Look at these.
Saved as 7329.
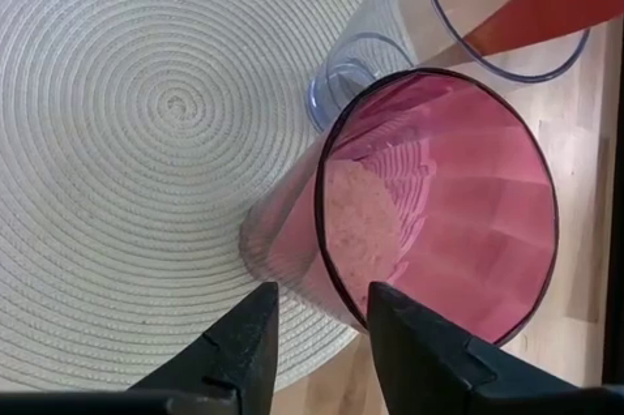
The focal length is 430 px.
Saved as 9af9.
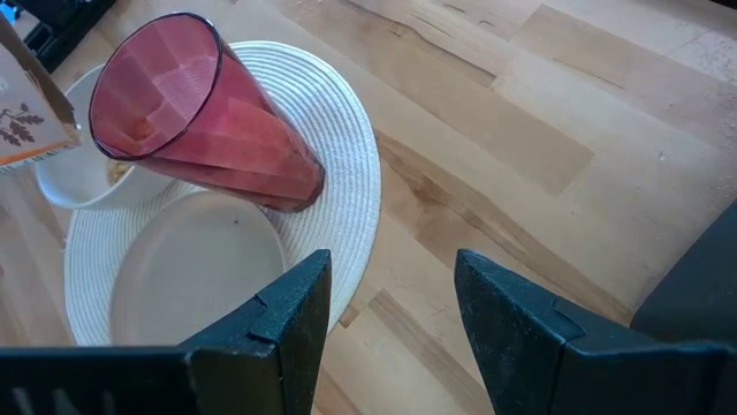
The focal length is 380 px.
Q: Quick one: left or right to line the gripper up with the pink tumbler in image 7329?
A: right
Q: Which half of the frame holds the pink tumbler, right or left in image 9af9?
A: left
